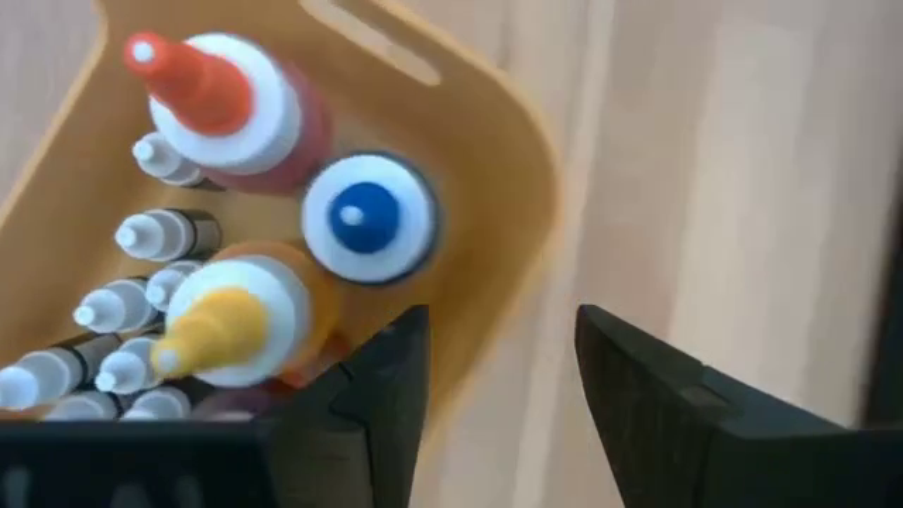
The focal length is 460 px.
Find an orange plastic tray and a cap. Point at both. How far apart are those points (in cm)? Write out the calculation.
Orange plastic tray: pixel (58, 218), depth: about 16.6 cm
Cap: pixel (215, 337), depth: about 8.3 cm
Offset in the image plane: about 10.4 cm
Depth offset = 16.6 - 8.3 = 8.3 cm
Total distance = sqrt(offset in the image plane^2 + depth offset^2) = sqrt(10.4^2 + 8.3^2) = 13.3 cm
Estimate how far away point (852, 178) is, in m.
0.210
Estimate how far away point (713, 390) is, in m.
0.064
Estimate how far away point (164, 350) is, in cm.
7.9
